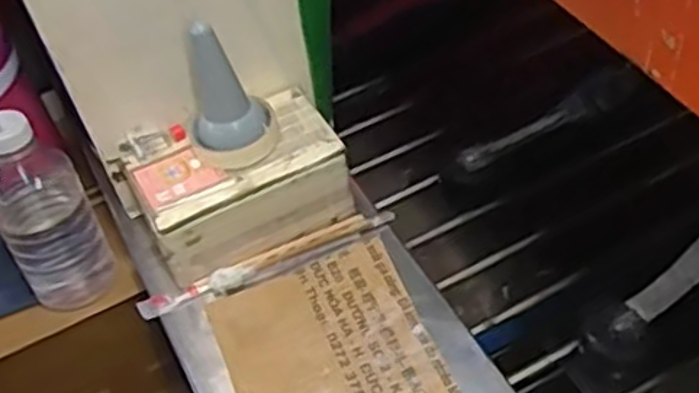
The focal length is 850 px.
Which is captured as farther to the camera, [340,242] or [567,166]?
[567,166]

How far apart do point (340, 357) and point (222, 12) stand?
331mm

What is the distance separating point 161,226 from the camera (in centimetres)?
77.9

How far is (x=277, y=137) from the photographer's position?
828mm

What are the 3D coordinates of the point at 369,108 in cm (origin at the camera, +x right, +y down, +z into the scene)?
(2.6, -11.5, 110.9)

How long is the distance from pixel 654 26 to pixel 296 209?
1.606 ft

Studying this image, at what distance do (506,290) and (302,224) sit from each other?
29.2 centimetres

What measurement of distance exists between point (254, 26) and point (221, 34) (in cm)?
3.2

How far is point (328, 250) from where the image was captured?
0.854 meters

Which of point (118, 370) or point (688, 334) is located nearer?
point (688, 334)

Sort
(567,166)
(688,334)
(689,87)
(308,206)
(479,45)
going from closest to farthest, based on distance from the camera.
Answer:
(689,87) → (688,334) → (308,206) → (567,166) → (479,45)

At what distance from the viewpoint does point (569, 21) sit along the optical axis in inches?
42.73

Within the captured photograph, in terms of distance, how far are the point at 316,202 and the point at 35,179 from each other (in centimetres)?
28.2

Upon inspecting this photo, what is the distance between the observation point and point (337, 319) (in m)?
0.782

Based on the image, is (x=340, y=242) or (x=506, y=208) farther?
(x=506, y=208)

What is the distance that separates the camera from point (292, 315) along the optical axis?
0.789m

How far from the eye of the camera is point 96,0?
736 millimetres

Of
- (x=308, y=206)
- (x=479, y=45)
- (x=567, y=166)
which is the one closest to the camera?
(x=308, y=206)

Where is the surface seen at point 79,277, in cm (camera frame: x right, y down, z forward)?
(-30.0, 9.1, 95.4)

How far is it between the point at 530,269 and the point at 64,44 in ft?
1.836

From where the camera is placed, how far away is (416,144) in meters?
1.019

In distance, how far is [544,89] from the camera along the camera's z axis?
3.422 ft

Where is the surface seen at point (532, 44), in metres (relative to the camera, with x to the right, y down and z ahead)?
(0.239, -0.198, 1.099)
